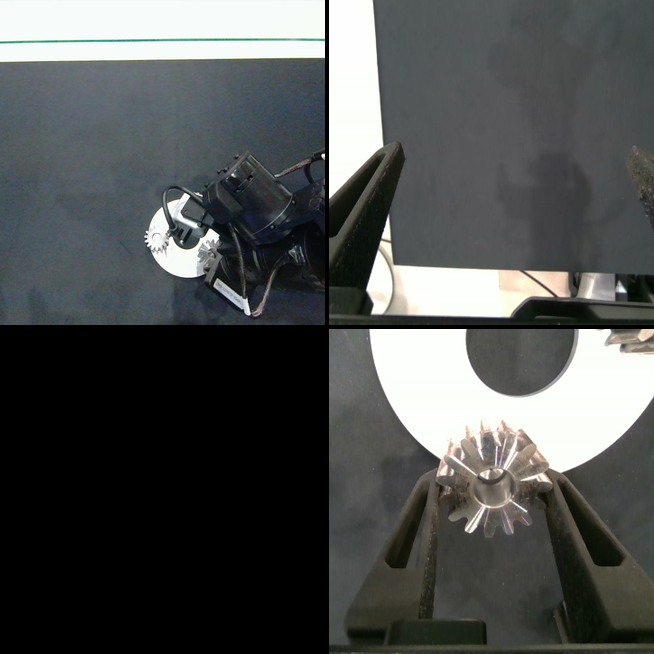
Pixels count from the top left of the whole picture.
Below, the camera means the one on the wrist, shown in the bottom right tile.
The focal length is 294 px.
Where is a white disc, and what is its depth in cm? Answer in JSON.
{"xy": [414, 383], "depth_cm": 14.4}
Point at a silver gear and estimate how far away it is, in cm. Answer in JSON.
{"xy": [492, 483], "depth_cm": 10.4}
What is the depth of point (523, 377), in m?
0.143
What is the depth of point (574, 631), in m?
0.084
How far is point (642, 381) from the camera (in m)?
0.138
